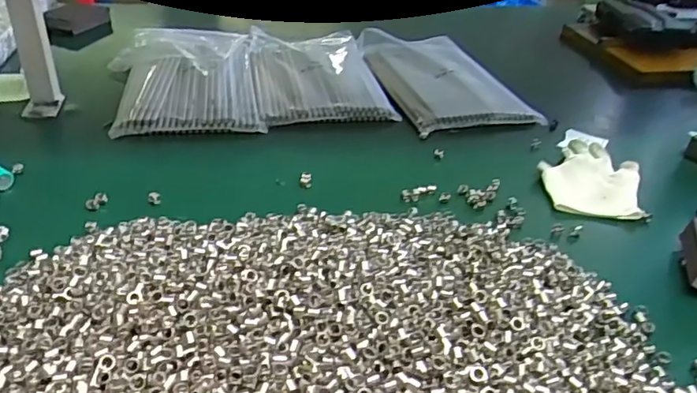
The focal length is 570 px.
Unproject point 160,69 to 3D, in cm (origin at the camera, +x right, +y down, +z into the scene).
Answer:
(-27.9, -18.9, 84.0)

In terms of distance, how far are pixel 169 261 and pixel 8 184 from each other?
0.240m

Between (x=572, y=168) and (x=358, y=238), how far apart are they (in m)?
0.299

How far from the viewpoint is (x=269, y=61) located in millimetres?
896

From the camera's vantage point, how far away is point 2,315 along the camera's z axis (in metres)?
0.422

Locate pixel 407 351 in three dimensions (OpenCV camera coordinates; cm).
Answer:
(4.2, 11.0, 40.2)

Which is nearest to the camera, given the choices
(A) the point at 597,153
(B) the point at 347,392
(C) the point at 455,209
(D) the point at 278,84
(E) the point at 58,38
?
(B) the point at 347,392

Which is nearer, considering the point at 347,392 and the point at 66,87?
the point at 347,392

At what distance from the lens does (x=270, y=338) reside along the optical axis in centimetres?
40.1

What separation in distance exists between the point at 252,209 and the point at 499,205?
0.864ft

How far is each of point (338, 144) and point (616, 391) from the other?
0.424 m

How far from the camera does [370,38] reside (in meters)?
1.011

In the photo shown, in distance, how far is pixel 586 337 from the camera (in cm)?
44.0

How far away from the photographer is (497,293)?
1.494 ft

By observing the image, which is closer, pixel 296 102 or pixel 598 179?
pixel 598 179

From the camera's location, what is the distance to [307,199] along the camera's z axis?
606 millimetres

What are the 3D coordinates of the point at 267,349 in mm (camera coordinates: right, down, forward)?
(-56, 106, 393)

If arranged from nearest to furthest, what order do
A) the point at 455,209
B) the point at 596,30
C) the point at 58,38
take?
the point at 455,209 < the point at 58,38 < the point at 596,30

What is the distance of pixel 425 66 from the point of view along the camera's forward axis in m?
0.904

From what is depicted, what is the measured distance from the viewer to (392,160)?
0.691 metres

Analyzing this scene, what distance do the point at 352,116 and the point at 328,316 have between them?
1.317 ft

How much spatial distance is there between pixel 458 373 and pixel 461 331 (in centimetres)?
4.0

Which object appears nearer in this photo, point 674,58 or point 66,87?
point 66,87
